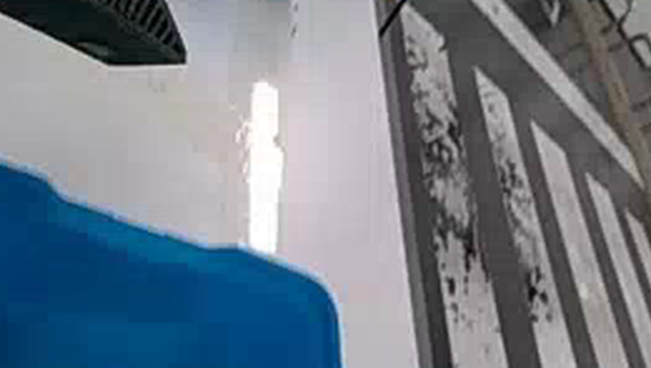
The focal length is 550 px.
the surface at (622, 311) ↔ the surface at (153, 221) distance: 384 cm
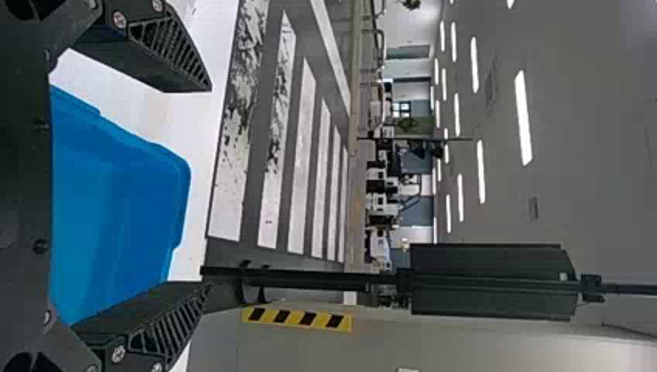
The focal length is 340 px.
the surface at (560, 112) ↔ the surface at (553, 148) distance: 35 cm
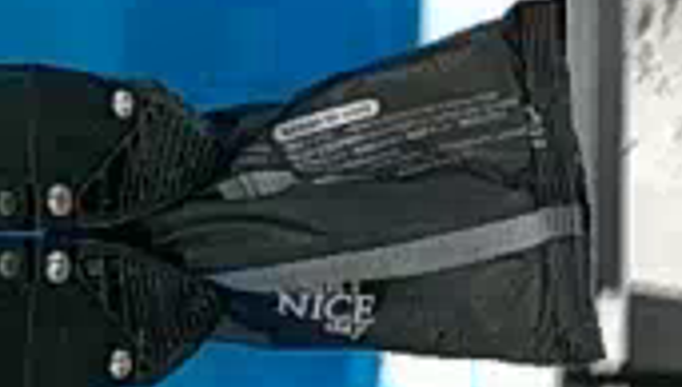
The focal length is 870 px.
the surface at (656, 53) ↔ the surface at (624, 257) distance: 53 cm
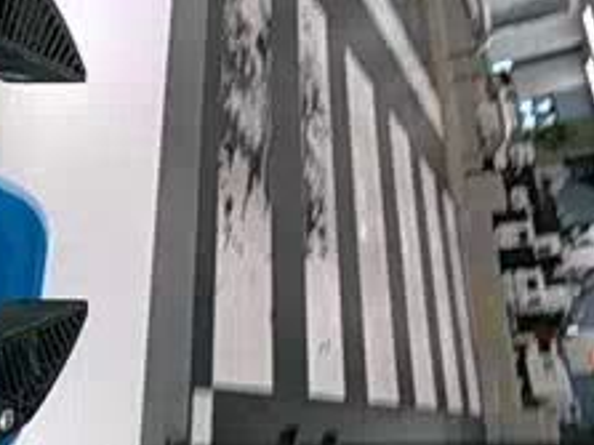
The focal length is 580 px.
the surface at (299, 385) ↔ the surface at (502, 193) distance: 501 cm
